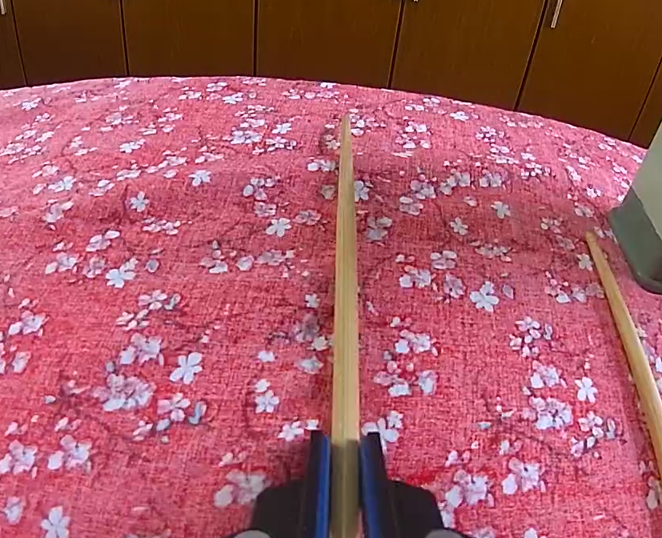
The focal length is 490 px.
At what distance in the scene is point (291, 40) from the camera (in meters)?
1.235

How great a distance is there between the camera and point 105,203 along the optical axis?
18.8cm

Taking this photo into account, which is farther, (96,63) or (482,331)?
(96,63)

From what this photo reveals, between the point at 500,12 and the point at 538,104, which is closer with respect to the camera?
the point at 500,12

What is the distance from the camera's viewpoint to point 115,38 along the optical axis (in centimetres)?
120.8

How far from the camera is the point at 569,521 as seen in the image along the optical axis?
0.113 meters

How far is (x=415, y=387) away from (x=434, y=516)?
0.186 ft

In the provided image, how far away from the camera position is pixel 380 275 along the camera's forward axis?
17.4 cm

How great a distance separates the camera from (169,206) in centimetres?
19.1

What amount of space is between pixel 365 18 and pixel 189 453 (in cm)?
128.8

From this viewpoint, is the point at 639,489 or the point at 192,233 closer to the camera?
the point at 639,489

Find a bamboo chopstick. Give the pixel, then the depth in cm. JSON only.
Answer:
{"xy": [344, 289], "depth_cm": 16.1}

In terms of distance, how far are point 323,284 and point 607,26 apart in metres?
1.405

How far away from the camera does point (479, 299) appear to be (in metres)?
0.171

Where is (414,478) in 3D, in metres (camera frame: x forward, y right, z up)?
(0.121, 0.022, -0.055)

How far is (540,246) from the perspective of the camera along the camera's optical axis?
7.82 inches

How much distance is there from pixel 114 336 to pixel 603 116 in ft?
5.129

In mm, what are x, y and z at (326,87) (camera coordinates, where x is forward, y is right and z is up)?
(285, -3, 111)
